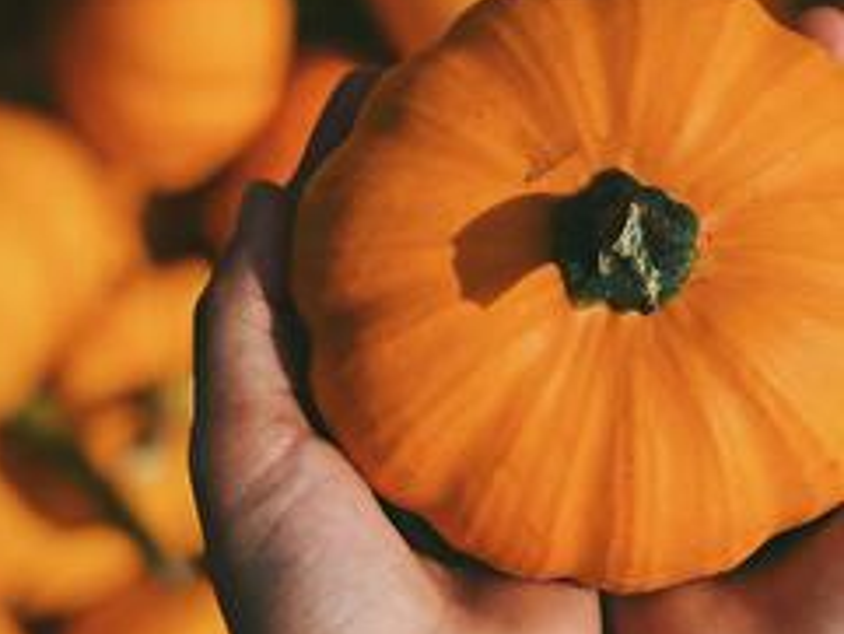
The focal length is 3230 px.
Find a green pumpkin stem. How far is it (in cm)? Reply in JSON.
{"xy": [625, 243], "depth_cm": 53.0}
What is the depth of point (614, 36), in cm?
55.7
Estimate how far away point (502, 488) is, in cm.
54.9
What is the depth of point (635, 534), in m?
0.547
